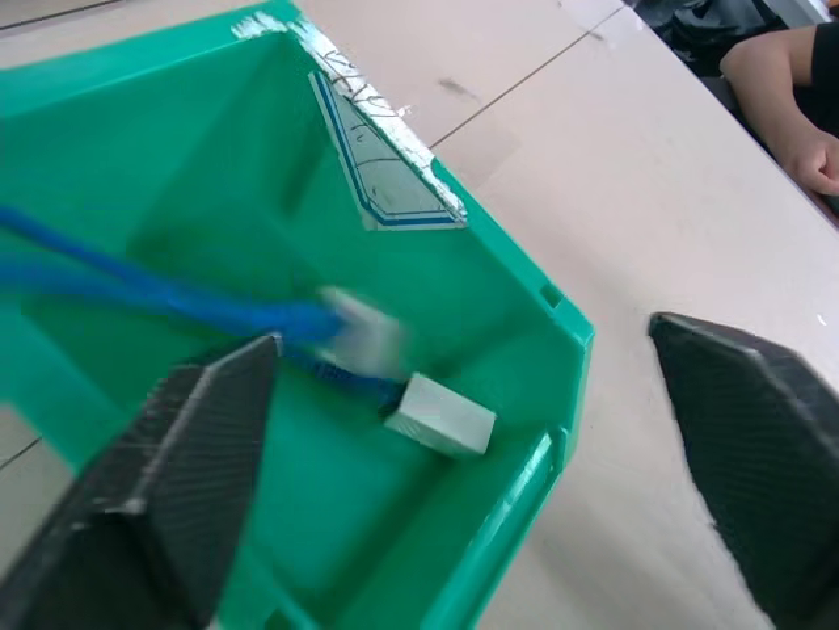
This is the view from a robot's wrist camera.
Input: Estimate the physical length of the small white coupler at x=438, y=418 from the picture. Give it in cm. No need to be exact. Don't use digits.
Output: Four centimetres
Input: Range to the small white coupler at x=438, y=418? Give it in cm. No need to be exact. Don't use digits.
Output: Nineteen centimetres
